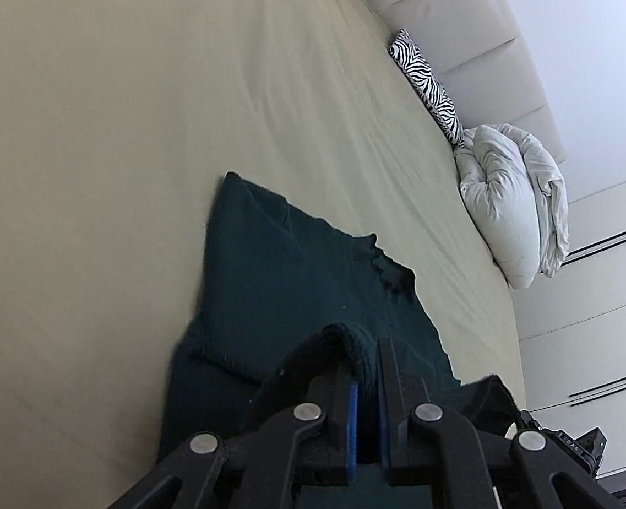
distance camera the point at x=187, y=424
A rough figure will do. Approximately 0.18m.
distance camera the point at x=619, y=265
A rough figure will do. Approximately 1.54m.
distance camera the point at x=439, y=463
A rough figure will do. Approximately 0.06m.
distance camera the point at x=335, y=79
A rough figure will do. Approximately 0.60m.
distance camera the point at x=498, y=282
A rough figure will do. Approximately 1.21m.
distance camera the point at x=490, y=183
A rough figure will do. Approximately 1.16m.
